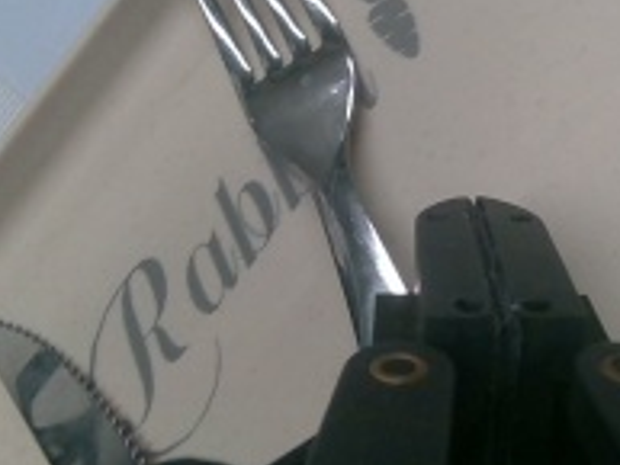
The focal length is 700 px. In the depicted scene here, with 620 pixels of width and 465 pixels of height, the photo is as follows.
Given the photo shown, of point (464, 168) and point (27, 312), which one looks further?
point (27, 312)

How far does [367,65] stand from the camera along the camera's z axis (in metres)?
0.134

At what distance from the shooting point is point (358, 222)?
0.410 ft

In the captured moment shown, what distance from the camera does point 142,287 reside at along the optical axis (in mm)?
142

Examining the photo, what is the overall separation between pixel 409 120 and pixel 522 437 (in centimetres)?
6.9

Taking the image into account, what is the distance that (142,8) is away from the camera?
15.0cm

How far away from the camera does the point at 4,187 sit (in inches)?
6.06

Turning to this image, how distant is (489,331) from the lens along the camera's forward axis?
0.240 ft

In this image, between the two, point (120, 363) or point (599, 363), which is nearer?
point (599, 363)

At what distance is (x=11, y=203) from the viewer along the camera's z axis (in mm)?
155

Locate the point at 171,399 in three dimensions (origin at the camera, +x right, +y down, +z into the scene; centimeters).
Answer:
(-2.5, 3.1, 13.4)

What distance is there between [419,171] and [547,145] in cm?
2.3

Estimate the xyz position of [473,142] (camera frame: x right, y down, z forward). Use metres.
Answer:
(0.029, -0.016, 0.122)

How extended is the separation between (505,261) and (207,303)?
6.9 cm

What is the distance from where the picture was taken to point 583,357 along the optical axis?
0.224ft

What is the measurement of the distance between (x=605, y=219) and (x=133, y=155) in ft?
0.312

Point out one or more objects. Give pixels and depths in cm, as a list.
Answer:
- knife (62, 412): 14.2 cm
- metal fork (284, 101): 13.8 cm

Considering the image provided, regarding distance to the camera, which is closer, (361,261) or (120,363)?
(361,261)
